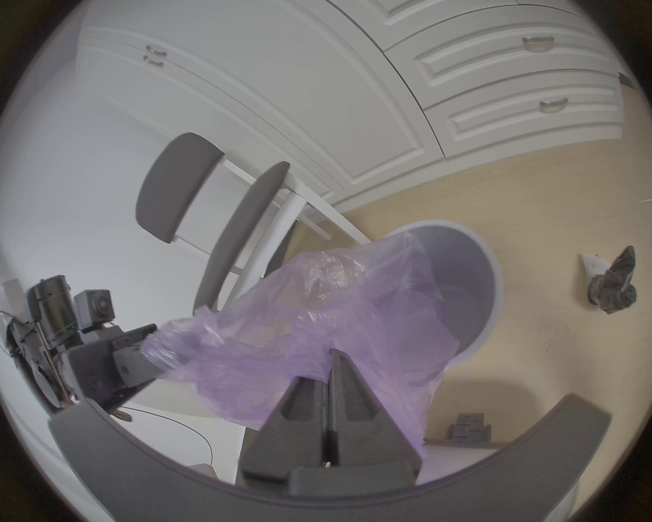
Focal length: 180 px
**Need to know the nearer one: point [362, 193] or point [209, 304].**
Point [209, 304].

**i need the depth for point [413, 138]
A rough figure will do.**
~0.43 m.

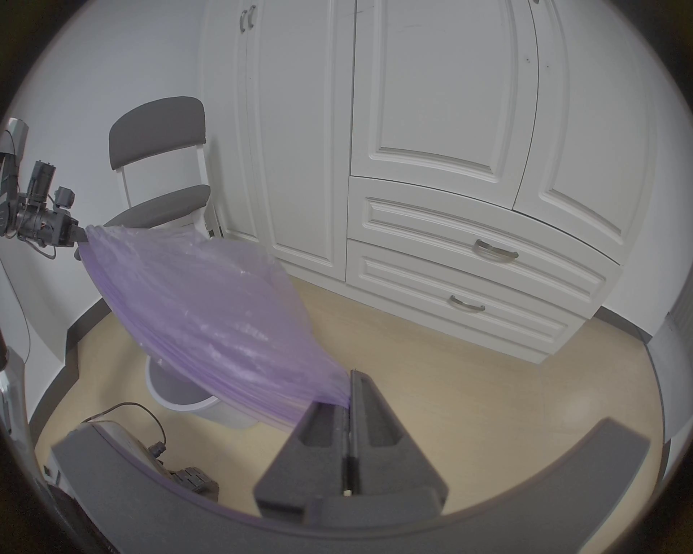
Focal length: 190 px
**Need to know the nearer one: point [441, 138] or point [428, 253].**
Point [441, 138].

**i need the depth for point [305, 136]
A rough figure will do.**
~0.44 m.

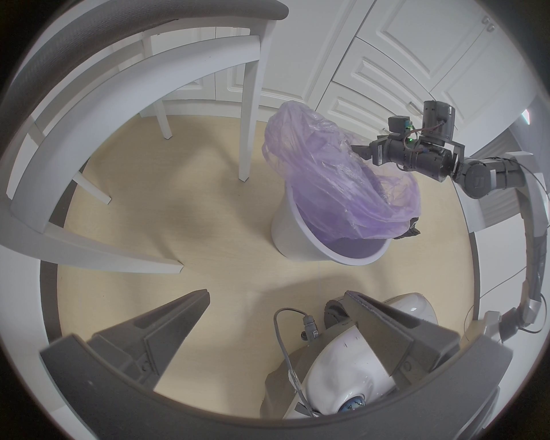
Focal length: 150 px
**Need to know the nearer one: point [290, 261] or point [193, 110].**
Point [290, 261].

**i need the depth for point [166, 145]
A rough figure will do.**
~0.45 m.

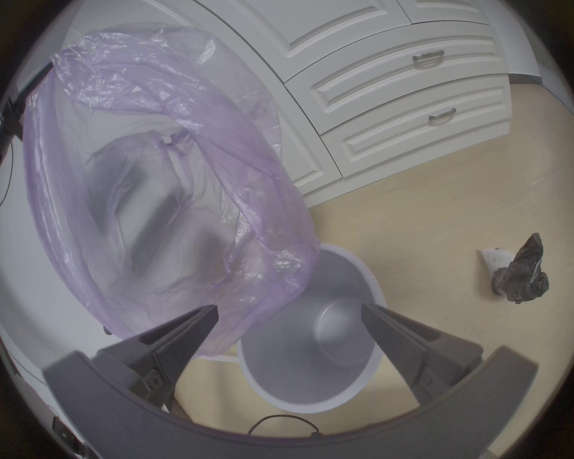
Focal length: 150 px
**Need to know the nearer one: point [420, 311] or point [367, 140].**
Point [420, 311].

**i need the depth for point [366, 273]
A rough figure will do.**
~0.16 m.

